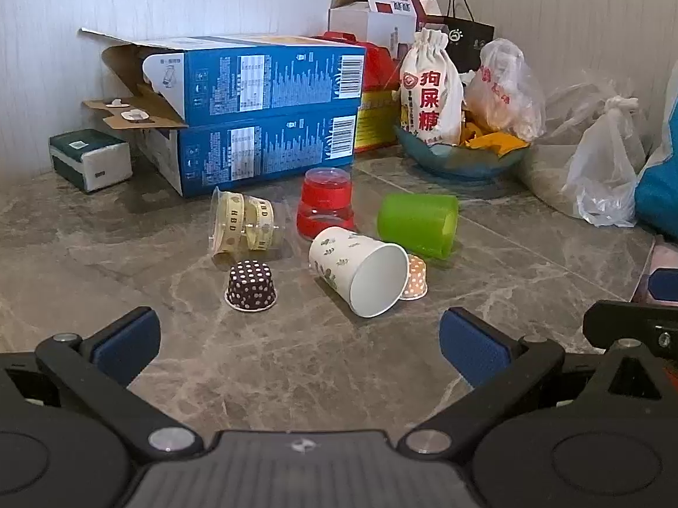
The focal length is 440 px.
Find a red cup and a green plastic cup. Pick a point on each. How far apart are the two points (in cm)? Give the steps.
Red cup: at (326, 202), depth ~ 49.0 cm
Green plastic cup: at (419, 222), depth ~ 46.2 cm
Difference across the image ~ 10.3 cm
Depth difference = 49.0 - 46.2 = 2.8 cm
Straight-line distance = sqrt(difference across the image**2 + depth difference**2) = sqrt(10.3**2 + 2.8**2) = 10.7 cm
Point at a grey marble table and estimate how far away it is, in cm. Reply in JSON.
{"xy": [299, 358], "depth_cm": 34.1}
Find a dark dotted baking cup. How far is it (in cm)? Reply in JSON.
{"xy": [250, 286], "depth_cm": 38.8}
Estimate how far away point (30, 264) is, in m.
0.433
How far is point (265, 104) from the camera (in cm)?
60.3
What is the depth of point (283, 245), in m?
0.498
